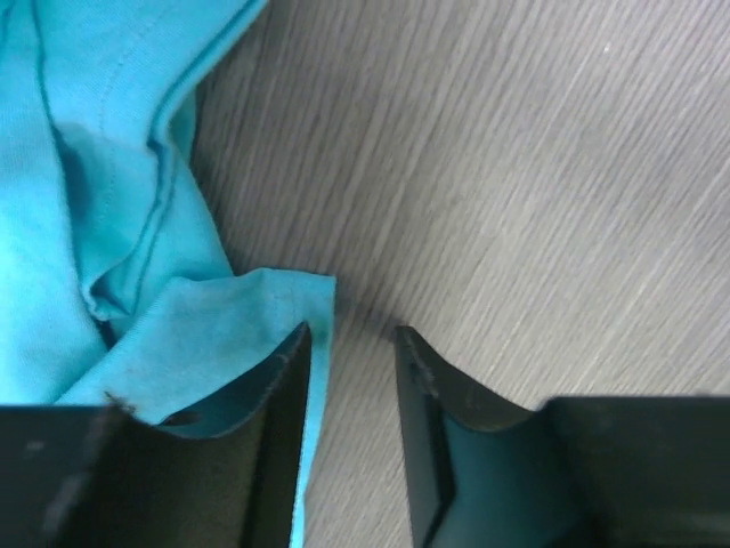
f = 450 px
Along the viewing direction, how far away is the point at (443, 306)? Looks like 14.8 centimeters.
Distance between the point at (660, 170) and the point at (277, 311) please About 12.3 centimeters, straight-line.
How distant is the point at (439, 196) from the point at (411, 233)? Straight line: 1.4 centimeters.
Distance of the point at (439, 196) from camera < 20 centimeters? yes
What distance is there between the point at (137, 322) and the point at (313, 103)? It's about 8.5 centimeters.
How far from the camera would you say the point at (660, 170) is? 13.0 centimeters or so.
